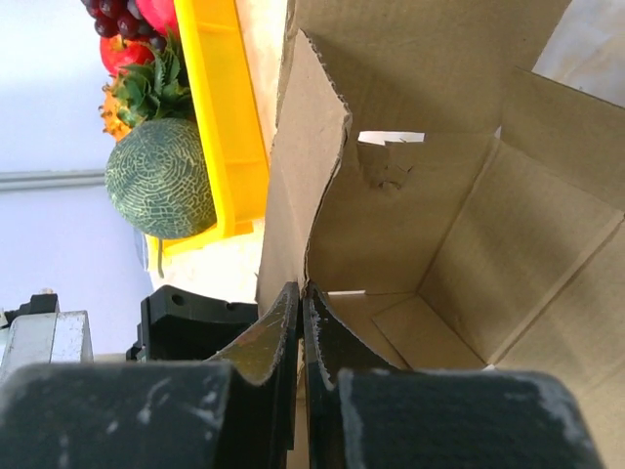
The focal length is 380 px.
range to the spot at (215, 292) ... 20.7 inches
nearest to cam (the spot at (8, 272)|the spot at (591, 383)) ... the spot at (591, 383)
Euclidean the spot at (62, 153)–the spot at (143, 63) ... 17.7 inches
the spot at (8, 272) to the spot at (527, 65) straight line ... 36.0 inches
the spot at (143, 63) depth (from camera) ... 18.0 inches
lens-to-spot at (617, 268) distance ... 5.6 inches
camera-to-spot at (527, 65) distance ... 6.2 inches
